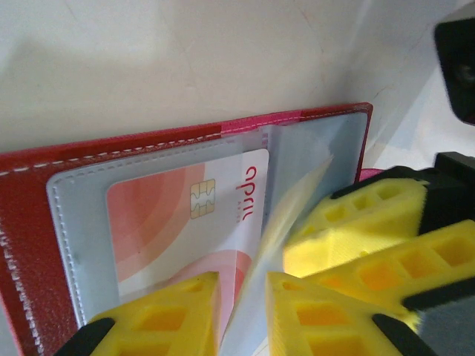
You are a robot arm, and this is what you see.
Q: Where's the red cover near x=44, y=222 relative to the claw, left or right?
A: left
